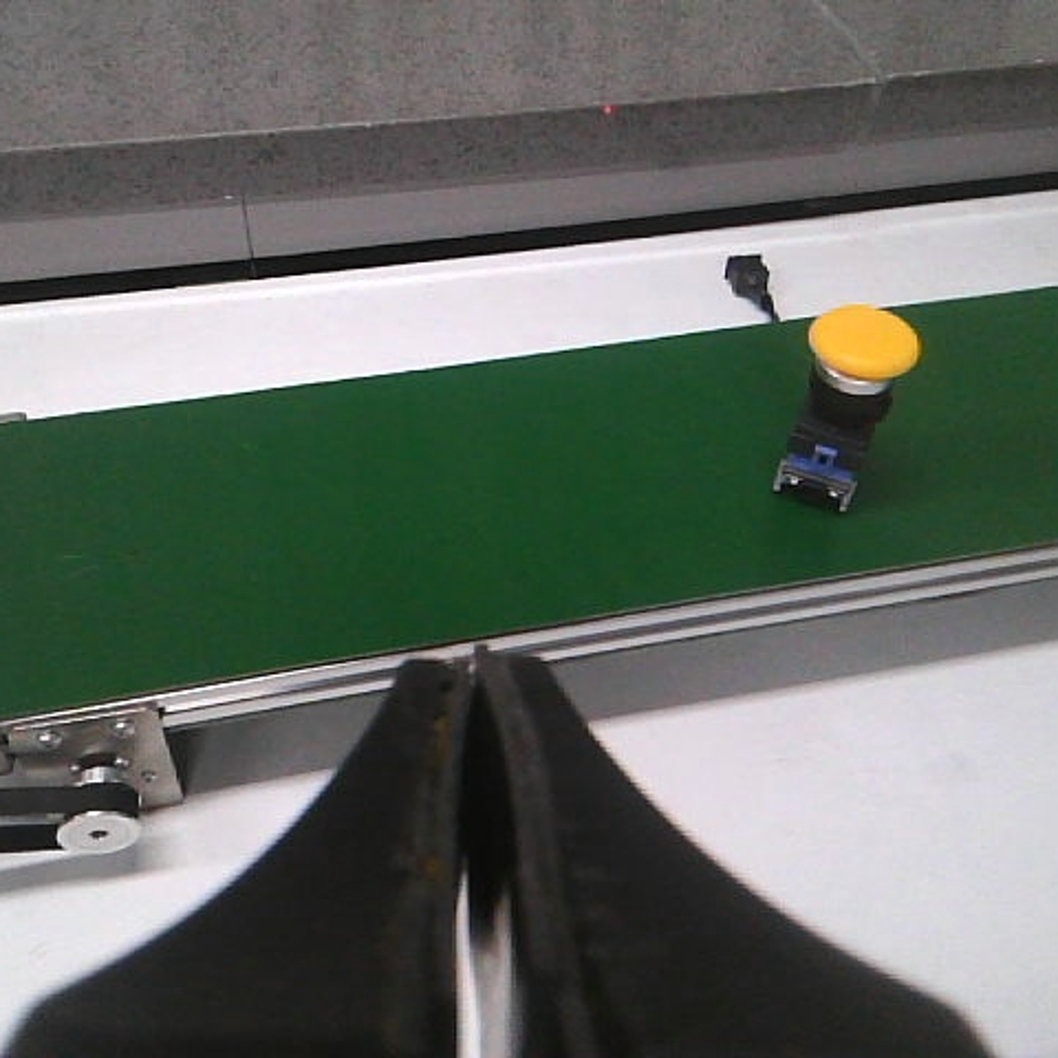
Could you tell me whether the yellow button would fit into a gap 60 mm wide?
yes
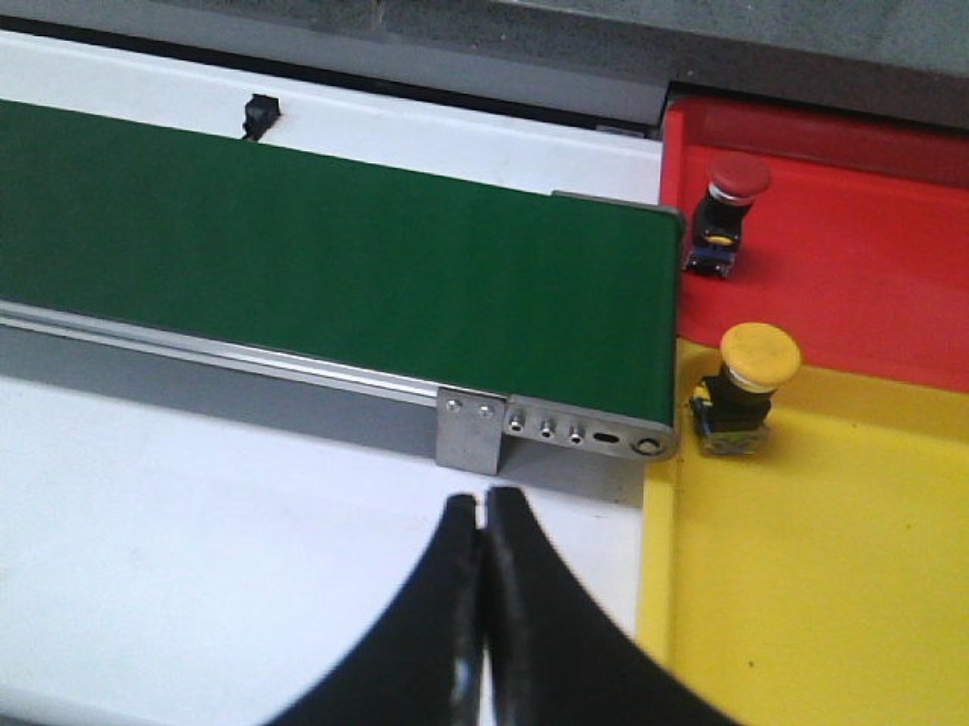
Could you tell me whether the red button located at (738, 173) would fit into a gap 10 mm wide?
no
